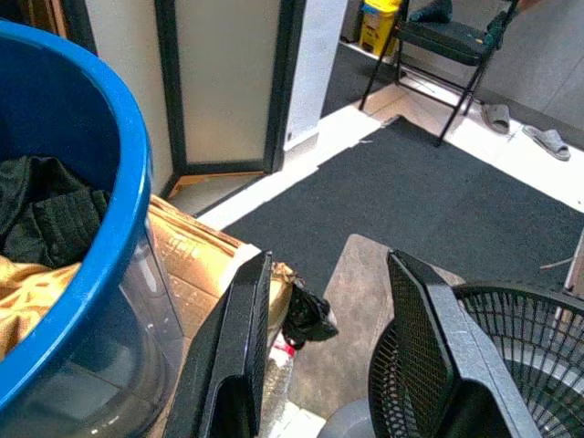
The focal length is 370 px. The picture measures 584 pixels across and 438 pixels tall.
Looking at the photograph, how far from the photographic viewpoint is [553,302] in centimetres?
31.9

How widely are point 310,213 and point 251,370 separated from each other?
3.366 feet

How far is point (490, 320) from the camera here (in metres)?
0.354

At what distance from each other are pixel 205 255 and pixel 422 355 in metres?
0.377

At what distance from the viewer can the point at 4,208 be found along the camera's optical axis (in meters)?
0.288

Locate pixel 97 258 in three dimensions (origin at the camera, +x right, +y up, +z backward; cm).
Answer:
(-7.6, -1.8, -14.3)

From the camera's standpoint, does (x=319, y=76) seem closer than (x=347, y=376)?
No

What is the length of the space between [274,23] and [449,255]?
2.556 ft

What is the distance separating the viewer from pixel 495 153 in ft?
4.698

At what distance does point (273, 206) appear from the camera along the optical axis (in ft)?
3.594

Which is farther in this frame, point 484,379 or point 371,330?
point 371,330

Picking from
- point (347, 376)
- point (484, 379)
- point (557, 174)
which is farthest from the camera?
point (557, 174)

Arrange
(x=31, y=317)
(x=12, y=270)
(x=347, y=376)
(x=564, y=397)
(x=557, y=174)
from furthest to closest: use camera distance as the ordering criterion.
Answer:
(x=557, y=174) → (x=347, y=376) → (x=564, y=397) → (x=12, y=270) → (x=31, y=317)

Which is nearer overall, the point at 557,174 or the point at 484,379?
the point at 484,379

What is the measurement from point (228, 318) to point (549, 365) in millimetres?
361

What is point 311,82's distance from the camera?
1091 mm

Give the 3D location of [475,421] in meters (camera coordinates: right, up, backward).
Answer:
(0.034, -0.039, -0.068)

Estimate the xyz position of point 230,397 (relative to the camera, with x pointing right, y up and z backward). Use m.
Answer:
(-0.012, -0.034, -0.069)

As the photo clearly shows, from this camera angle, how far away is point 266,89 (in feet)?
3.336

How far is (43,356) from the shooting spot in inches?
4.71

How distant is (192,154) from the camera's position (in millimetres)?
1085

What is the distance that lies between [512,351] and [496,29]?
1352 mm
